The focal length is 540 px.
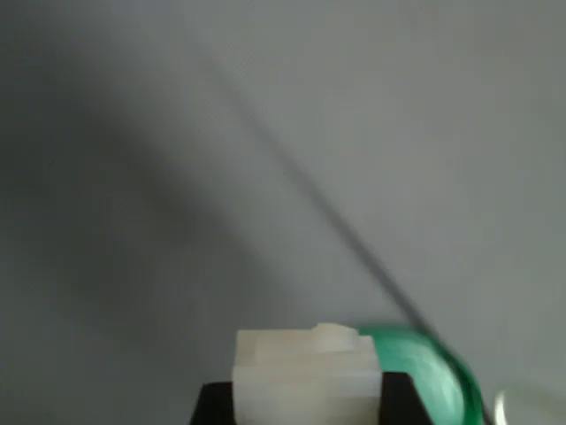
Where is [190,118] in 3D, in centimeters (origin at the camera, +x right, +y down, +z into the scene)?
(-2.9, -2.9, 16.6)

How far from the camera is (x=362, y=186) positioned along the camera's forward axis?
0.602ft

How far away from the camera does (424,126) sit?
18.1 centimetres

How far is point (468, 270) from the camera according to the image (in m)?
0.203

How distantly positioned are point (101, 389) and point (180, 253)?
0.188 feet

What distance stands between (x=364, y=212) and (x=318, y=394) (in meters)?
0.100

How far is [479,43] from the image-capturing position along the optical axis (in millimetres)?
176

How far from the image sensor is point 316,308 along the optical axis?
0.196 meters

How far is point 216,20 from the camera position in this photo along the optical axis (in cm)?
15.8

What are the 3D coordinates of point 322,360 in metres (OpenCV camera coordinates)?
(0.007, 0.026, 0.095)

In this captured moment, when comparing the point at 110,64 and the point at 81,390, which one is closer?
the point at 110,64

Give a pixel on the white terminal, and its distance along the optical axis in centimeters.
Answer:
(305,374), 9.3 centimeters

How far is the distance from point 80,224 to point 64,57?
0.050 m

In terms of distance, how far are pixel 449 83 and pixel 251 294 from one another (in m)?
0.098

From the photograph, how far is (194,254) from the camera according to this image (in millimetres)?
180

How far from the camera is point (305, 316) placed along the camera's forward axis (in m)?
0.196

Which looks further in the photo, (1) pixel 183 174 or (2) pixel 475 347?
(2) pixel 475 347

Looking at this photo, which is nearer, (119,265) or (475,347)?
(119,265)
